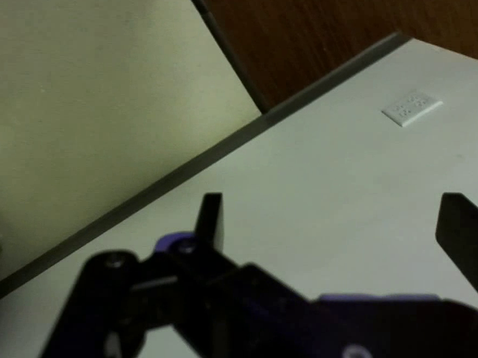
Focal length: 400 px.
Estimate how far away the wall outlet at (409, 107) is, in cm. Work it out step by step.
True span ~ 12.1 cm
Opposite edges: (391, 119), (429, 95)
Span in pixels = sqrt((429 - 391)**2 + (119 - 95)**2) = 45 px
Depth = focal length * true span / span in pixels = 400 * 12.1 / 45 = 107.6 cm
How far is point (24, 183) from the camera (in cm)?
144.2
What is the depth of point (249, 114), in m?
1.497
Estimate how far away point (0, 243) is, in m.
1.528
